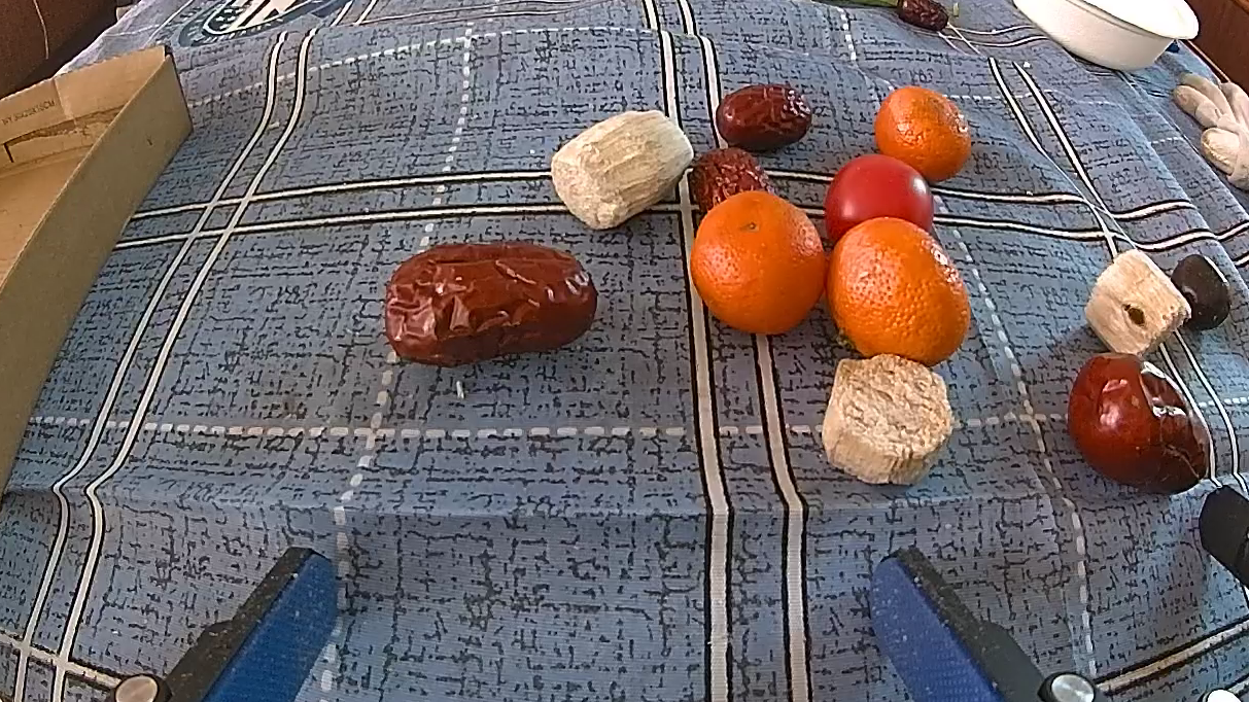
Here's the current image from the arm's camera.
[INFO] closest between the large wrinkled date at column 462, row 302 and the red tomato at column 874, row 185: The large wrinkled date.
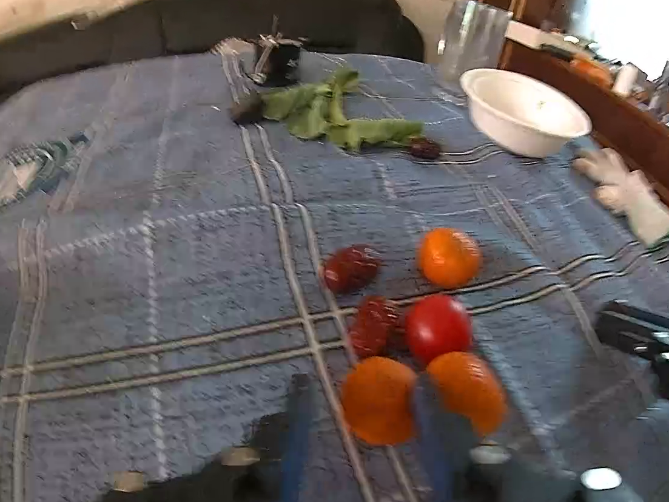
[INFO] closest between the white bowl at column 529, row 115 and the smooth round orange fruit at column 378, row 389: The smooth round orange fruit.
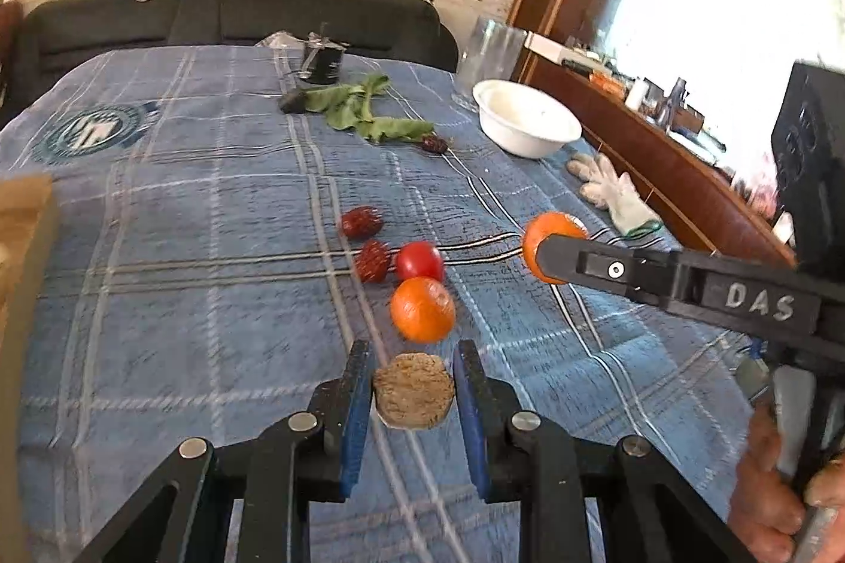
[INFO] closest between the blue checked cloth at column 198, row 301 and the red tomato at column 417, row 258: The blue checked cloth.
